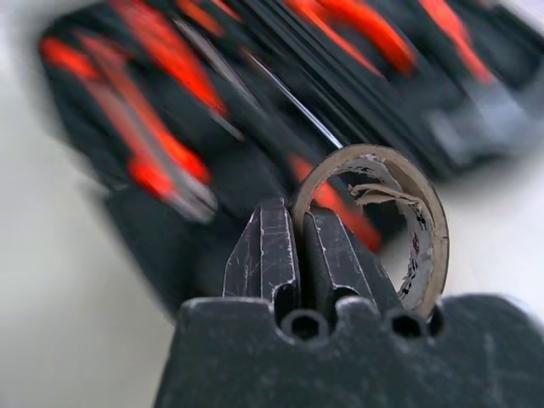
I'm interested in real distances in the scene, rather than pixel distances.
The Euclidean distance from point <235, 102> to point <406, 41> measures 127 mm.
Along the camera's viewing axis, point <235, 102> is 202 mm out.
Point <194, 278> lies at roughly 154 mm from the camera.
